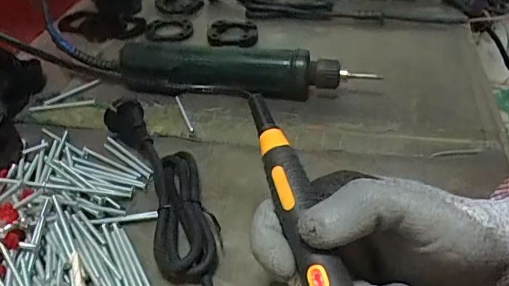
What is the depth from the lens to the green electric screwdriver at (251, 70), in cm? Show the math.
Opposite edges: (118, 66), (380, 79)
Physical size across the view ≈ 26.0 cm
Size in the image = √((380 - 118)² + (79 - 66)²) = 262 px
Focal length ≈ 460 px
Depth = focal length · physical size / size in the image = 460 · 26.0 / 262 = 45.6 cm
